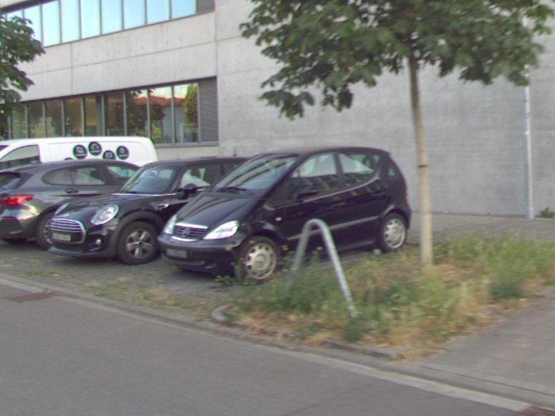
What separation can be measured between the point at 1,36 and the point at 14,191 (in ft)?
20.1

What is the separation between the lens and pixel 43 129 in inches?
1138

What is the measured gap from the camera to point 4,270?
10584mm

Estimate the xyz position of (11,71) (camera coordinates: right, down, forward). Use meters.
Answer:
(-6.25, -3.07, 16.48)

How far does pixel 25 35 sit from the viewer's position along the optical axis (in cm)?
1725

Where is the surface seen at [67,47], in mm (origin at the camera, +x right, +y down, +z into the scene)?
(-7364, -5312, 24057)

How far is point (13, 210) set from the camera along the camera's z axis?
1192cm

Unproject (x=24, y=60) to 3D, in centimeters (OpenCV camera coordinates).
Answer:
(-598, -332, 1652)

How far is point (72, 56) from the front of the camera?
23.9 metres

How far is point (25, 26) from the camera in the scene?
56.5ft

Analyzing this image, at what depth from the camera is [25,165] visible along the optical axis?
499 inches

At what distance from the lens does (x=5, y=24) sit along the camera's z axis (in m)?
16.3

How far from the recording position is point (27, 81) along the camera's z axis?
17177mm
